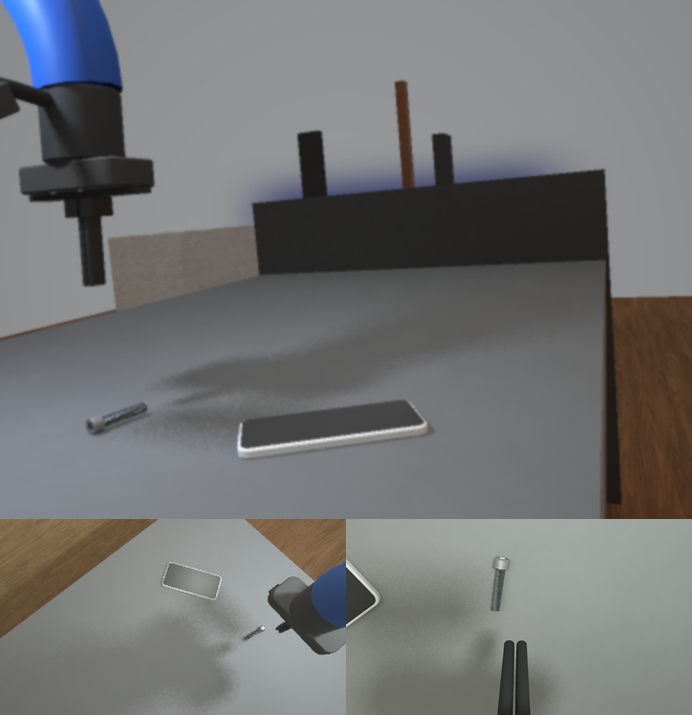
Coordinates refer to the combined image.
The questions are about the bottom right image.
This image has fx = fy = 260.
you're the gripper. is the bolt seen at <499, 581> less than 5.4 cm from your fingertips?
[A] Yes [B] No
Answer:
B
